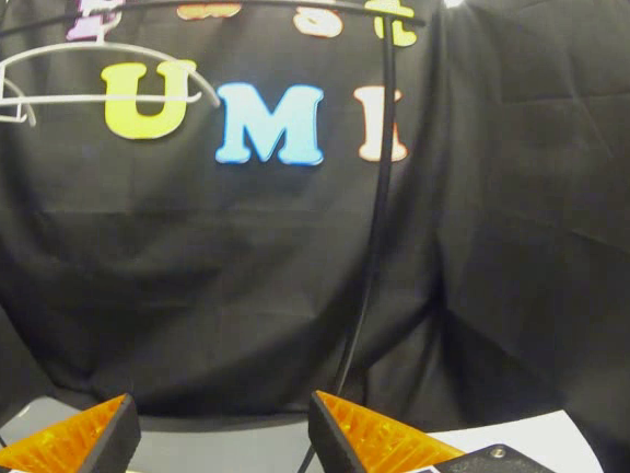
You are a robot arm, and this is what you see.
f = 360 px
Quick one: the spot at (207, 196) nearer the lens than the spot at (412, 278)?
Yep.
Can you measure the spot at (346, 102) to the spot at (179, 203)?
26.4 inches.
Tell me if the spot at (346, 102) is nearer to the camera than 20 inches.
Nope.
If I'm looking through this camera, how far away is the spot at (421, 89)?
43.8 inches.
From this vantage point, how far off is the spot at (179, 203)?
41.4 inches.
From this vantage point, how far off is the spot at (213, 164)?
41.6 inches.
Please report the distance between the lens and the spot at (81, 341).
41.0 inches.
